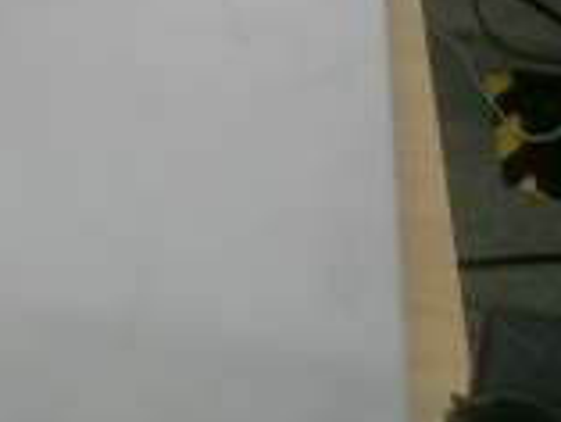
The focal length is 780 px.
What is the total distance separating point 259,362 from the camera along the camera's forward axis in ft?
0.533

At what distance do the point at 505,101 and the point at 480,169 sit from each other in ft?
0.564

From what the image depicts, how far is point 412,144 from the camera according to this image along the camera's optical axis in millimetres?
237

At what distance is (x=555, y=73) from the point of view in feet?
5.006

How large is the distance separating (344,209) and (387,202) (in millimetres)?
12

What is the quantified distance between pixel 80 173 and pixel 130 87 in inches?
1.61

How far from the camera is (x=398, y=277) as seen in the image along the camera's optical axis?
0.188 meters

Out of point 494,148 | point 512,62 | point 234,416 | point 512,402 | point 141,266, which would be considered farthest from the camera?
point 512,62

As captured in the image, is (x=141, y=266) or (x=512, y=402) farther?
(x=141, y=266)

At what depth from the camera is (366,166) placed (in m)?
0.217

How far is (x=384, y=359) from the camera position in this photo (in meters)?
0.169

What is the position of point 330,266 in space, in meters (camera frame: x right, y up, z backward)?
(0.011, -0.013, -0.187)

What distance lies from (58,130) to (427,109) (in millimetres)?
113

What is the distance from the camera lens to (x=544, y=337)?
0.092 meters

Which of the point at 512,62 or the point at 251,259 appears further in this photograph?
the point at 512,62

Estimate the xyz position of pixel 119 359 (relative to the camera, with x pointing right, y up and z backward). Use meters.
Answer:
(-0.033, -0.030, -0.156)

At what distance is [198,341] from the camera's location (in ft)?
0.537

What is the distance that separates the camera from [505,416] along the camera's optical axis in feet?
0.305

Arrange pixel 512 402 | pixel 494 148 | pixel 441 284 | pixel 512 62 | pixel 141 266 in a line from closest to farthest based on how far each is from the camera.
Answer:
pixel 512 402
pixel 141 266
pixel 441 284
pixel 494 148
pixel 512 62

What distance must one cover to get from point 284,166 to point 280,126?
0.017 meters

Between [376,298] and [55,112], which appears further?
[55,112]

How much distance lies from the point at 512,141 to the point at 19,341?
1318 millimetres

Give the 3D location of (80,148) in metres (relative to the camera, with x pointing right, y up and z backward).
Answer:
(-0.053, 0.017, -0.202)
